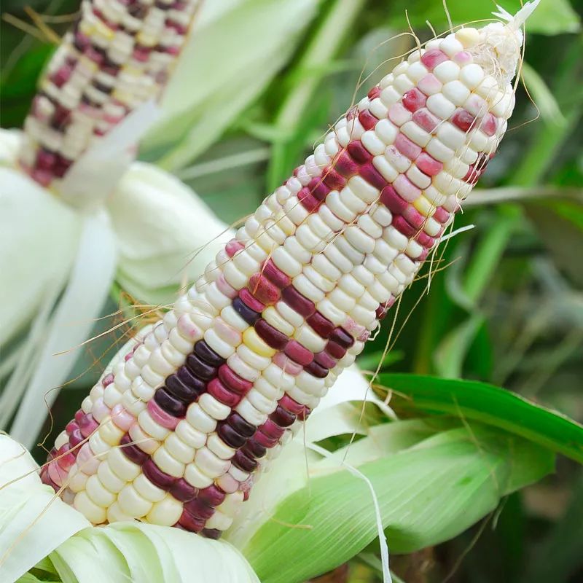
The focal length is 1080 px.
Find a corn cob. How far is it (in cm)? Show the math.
Pixel: (289, 296)
Opposite edges: (96, 522), (522, 12)
Size in pixels = √((522 − 96)² + (522 − 12)²) = 665 px
Actual size ≈ 15.9 cm
Distance = focal length × actual size ÷ size in pixels = 1080 × 15.9 ÷ 665 = 25.8 cm
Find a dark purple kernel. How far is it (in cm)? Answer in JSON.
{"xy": [184, 389], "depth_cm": 26.2}
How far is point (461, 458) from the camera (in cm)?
31.0
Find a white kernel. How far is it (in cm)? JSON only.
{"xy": [165, 511], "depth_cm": 26.6}
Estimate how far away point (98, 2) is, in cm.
37.9
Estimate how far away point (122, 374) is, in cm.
27.2
